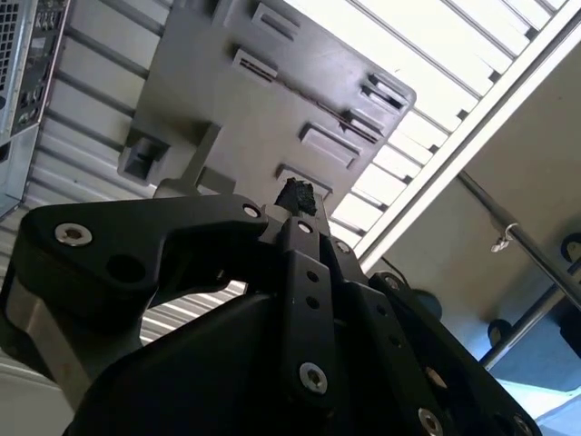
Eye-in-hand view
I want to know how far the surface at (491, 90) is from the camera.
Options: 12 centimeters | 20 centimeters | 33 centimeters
33 centimeters
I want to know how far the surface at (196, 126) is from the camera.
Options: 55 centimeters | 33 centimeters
33 centimeters
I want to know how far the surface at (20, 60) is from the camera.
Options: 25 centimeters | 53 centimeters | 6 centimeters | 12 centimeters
25 centimeters
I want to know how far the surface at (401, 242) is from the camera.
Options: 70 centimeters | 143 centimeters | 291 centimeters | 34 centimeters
143 centimeters
